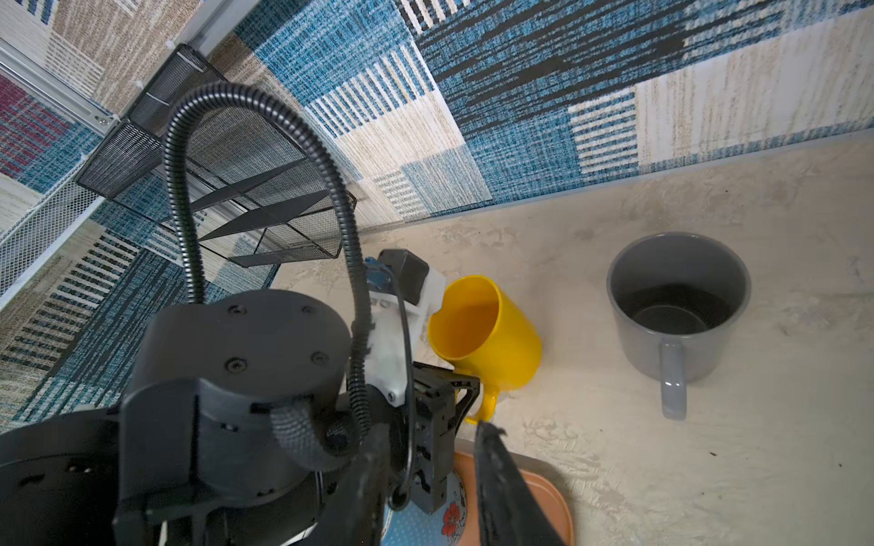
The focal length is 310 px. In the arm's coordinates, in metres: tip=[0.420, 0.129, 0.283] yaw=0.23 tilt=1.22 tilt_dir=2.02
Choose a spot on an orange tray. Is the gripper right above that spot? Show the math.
Orange tray: at (551, 496)
Going straight down, the gripper lands at: (581, 504)
Offset right in the image ≈ -0.024 m
Offset up in the image ≈ 0.007 m
Image right, in the arm's axes = (cos(yaw), sin(yaw)) = (cos(0.23), sin(0.23)) = (0.974, 0.228)
Image up, in the arm's axes = (-sin(yaw), cos(yaw)) = (-0.228, 0.974)
Move = offset right × image right + offset up × image up = -0.024 × (0.974, 0.228) + 0.007 × (-0.228, 0.974) = (-0.025, 0.001) m
Goal = tip + move = (0.420, 0.129) + (-0.025, 0.001) = (0.395, 0.130) m
Distance to move = √((-0.025)² + 0.001²) = 0.025 m
Lined up (within 0.02 m)? 0.025 ≥ 0.02, so no
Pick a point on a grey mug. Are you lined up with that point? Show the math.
Grey mug: at (676, 307)
Going straight down, the gripper lands at: (581, 504)
Offset right in the image ≈ 0.132 m
Offset up in the image ≈ 0.137 m
Image right, in the arm's axes = (cos(yaw), sin(yaw)) = (cos(0.23), sin(0.23)) = (0.974, 0.228)
Image up, in the arm's axes = (-sin(yaw), cos(yaw)) = (-0.228, 0.974)
Move = offset right × image right + offset up × image up = 0.132 × (0.974, 0.228) + 0.137 × (-0.228, 0.974) = (0.097, 0.164) m
Goal = tip + move = (0.420, 0.129) + (0.097, 0.164) = (0.517, 0.293) m
Distance to move = √(0.097² + 0.164²) = 0.191 m
Lined up (within 0.02 m)? 0.191 ≥ 0.02, so no
